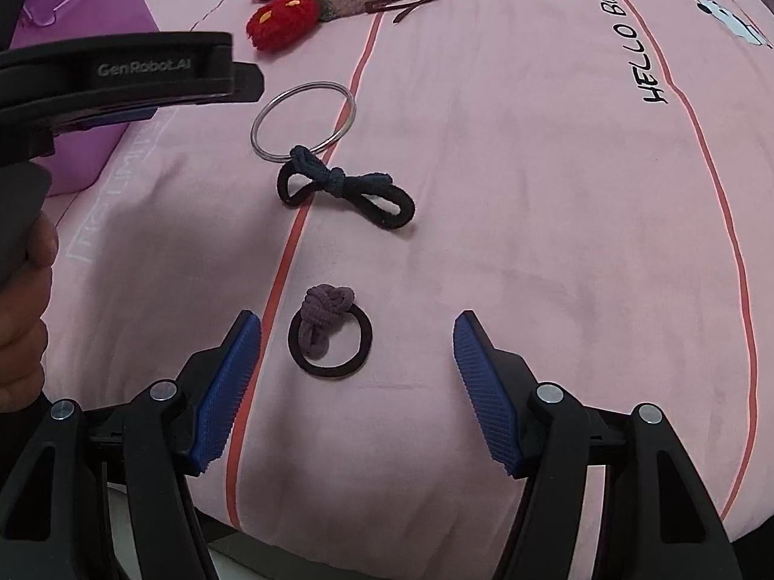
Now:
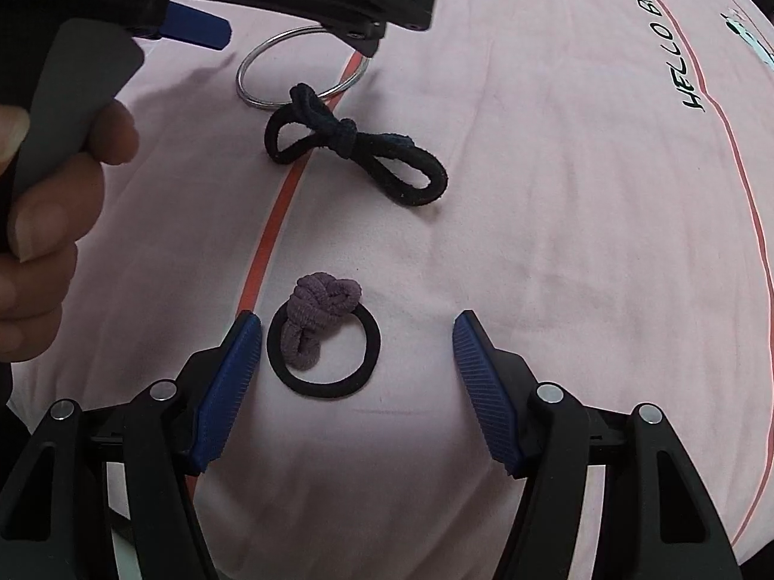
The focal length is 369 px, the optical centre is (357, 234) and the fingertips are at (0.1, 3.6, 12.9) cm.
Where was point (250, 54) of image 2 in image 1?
[259, 114]
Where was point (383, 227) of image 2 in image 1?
[371, 246]
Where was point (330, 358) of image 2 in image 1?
[336, 347]
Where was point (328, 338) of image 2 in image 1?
[334, 332]
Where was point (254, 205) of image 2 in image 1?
[274, 239]
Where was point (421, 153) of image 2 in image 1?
[393, 188]
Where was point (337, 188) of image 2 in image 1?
[335, 220]
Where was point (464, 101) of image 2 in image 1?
[434, 135]
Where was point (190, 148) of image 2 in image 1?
[219, 198]
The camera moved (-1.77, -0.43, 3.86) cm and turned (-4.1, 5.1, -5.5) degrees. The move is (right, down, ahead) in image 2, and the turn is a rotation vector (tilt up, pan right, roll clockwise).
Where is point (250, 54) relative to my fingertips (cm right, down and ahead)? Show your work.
In image 1: (259, 114)
Lens distortion: too large to triangulate
Depth ~ 18.8 cm
Right of the camera ~ -6.2 cm
Down from the camera ~ -10.5 cm
From the fingertips = (right, down, depth) - fingertips = (-6.2, -10.5, 18.8) - (0.1, 3.6, 12.9) = (-6.3, -14.1, 5.9) cm
If I closed now, would that point be between the fingertips? no
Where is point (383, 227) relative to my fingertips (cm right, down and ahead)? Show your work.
In image 1: (371, 246)
Lens distortion: small
Corrected for the turn = (371, 246) rotated by (4.1, -5.1, 5.5) degrees = (338, 219)
Disparity in x = 338 - 383 = -45 px
Pixels from centre = 338 - 357 = -19 px
Depth = (focal length * move right - pixels from centre * move ahead) / disparity = (369 * (-1.77) - (-19) * 3.86) / (-45) = (-653.13 - (-73.34)) / (-45) = -579.79 / (-45) = 12.9 cm
Right of the camera = (x - centre x) * depth / focal length = (383 - 357) * 12.9 / 369 = 0.9 cm
Down from the camera = (y - centre y) * depth / focal length = (227 - 234) * 12.9 / 369 = -0.2 cm
From the fingertips = (right, down, depth) - fingertips = (0.9, -0.2, 12.9) - (0.1, 3.6, 12.9) = (0.8, -3.8, 0.0) cm
If I closed now, would that point be between the fingertips? no
